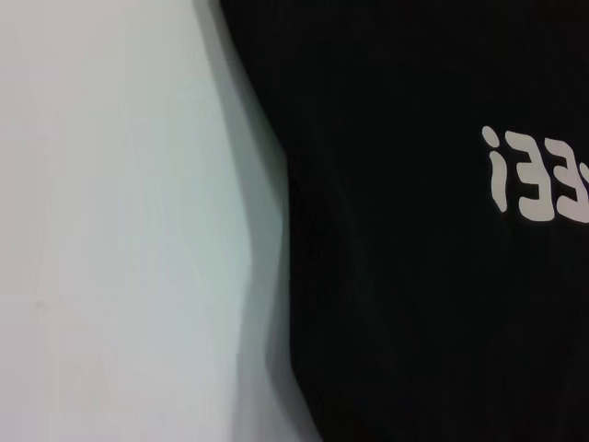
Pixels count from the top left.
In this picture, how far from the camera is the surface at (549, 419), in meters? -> about 0.264 m
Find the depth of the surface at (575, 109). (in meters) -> about 0.376 m
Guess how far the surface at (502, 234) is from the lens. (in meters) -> about 0.282 m
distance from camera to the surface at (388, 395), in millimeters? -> about 211 mm
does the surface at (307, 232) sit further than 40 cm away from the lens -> no
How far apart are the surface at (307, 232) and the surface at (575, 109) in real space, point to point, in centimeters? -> about 25.4 cm
